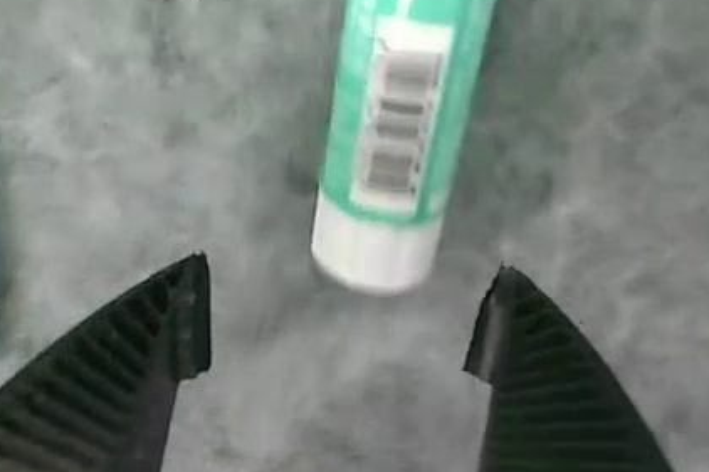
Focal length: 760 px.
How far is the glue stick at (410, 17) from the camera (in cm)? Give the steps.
True size ≈ 1.9 cm
Endpoints: (346, 6), (485, 31)
Size in pixels = sqrt((485 - 346)^2 + (31 - 6)^2) = 141 px
Distance from the camera = focal length * true size / size in pixels = 760 * 1.9 / 141 = 10.2 cm
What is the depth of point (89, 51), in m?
0.123
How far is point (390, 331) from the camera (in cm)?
14.4
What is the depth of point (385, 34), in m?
0.101
